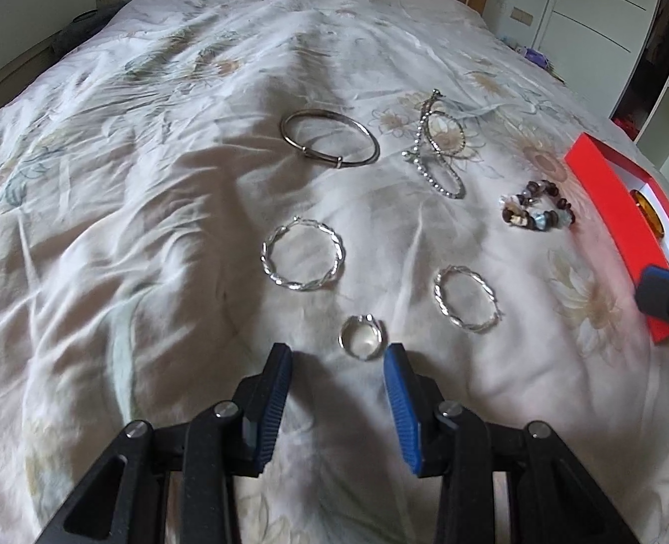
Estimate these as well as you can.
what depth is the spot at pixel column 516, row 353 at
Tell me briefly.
I'd say 130 millimeters.
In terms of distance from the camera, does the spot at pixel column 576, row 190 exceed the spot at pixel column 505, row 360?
yes
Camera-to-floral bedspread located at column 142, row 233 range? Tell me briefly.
That's 121 millimeters.
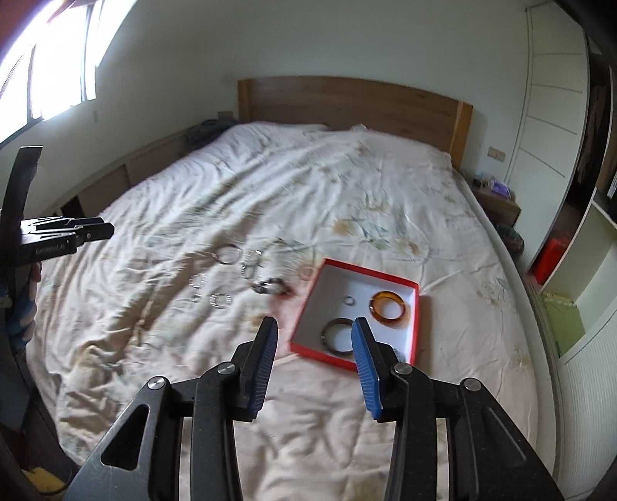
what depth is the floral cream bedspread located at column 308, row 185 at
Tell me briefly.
I'd say 865 millimeters.
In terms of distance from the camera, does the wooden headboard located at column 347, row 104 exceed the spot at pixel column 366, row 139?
yes
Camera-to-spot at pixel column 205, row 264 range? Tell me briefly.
That's 530 millimeters.
